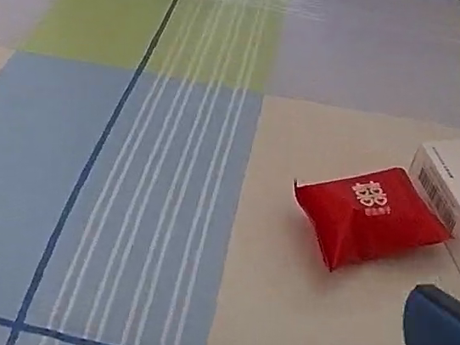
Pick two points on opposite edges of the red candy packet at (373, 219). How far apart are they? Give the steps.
Actual size ≈ 3.6 cm
Edge pixels: (362, 175), (383, 257)
Size in pixels = sqrt((383 - 362)^2 + (257 - 175)^2) = 85 px
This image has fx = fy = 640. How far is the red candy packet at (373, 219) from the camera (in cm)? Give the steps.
Depth = focal length * actual size / size in pixels = 640 * 3.6 / 85 = 27.1 cm
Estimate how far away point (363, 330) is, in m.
0.24
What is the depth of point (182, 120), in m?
0.33
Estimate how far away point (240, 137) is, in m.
0.32
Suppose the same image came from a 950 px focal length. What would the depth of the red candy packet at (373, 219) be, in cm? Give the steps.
Depth = focal length * actual size / size in pixels = 950 * 3.6 / 85 = 40.2 cm
